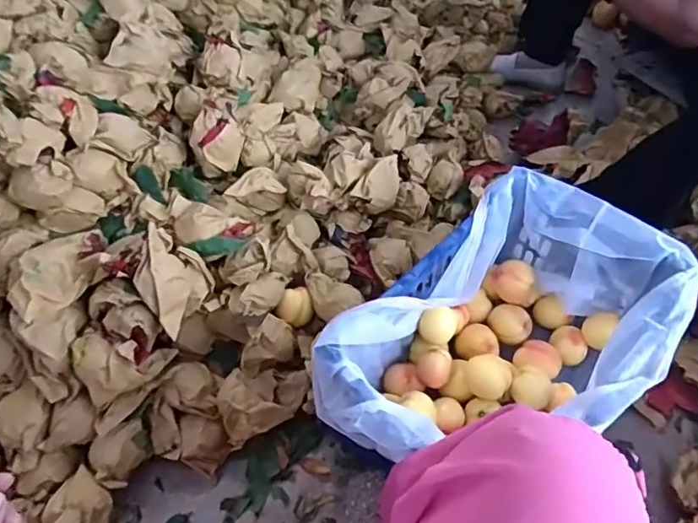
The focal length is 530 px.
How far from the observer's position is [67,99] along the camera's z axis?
32.08 inches

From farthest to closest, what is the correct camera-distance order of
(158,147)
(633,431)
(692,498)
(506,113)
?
(506,113) > (158,147) > (633,431) > (692,498)

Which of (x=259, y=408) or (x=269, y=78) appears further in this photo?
(x=269, y=78)

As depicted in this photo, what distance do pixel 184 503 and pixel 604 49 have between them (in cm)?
152.0

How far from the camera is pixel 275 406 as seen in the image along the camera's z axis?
2.580 ft

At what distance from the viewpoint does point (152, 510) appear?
2.630 ft

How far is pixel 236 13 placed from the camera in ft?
3.688

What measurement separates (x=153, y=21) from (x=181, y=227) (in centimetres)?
38.2

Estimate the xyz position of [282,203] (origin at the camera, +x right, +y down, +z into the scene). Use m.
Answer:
(-0.118, -0.103, 0.959)

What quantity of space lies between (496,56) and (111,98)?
35.57 inches

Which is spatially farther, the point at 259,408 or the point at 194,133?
the point at 194,133

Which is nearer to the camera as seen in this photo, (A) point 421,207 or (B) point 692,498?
(B) point 692,498

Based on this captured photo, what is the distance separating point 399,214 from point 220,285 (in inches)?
14.19

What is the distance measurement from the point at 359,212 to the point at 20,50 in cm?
56.9

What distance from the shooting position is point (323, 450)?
823 millimetres

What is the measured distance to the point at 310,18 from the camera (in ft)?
4.001

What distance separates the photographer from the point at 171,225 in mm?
887

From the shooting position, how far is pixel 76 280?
2.566ft

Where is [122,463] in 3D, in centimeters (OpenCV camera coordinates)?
(-31.8, 28.6, 77.7)

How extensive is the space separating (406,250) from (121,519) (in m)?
0.597

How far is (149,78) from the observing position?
924 millimetres

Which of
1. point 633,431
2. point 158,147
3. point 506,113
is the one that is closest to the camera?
point 633,431

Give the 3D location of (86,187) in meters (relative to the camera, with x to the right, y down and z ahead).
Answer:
(-0.400, -0.113, 0.846)
